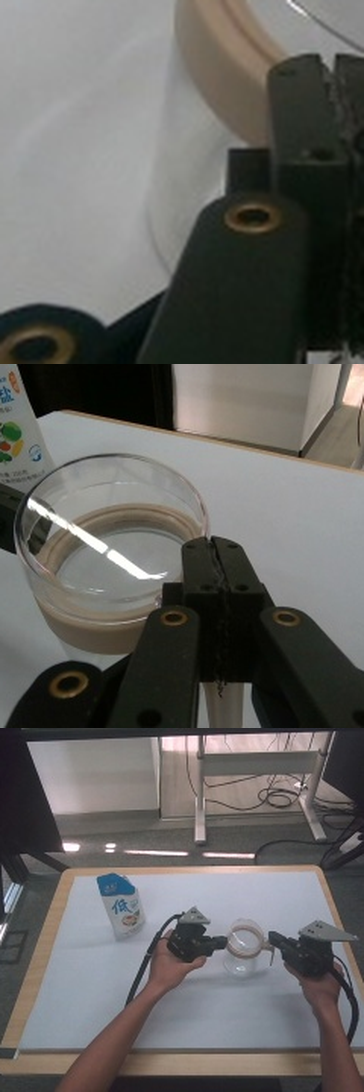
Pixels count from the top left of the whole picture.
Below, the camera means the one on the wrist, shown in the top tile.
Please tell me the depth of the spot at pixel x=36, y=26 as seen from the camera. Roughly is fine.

236 mm

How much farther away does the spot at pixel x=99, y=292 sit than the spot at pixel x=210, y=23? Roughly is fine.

77 mm

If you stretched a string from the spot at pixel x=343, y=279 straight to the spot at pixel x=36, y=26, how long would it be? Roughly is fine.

176 mm

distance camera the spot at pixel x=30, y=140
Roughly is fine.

212 mm

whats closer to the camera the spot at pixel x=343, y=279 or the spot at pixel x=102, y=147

the spot at pixel x=343, y=279

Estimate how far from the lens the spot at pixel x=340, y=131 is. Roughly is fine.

91 mm

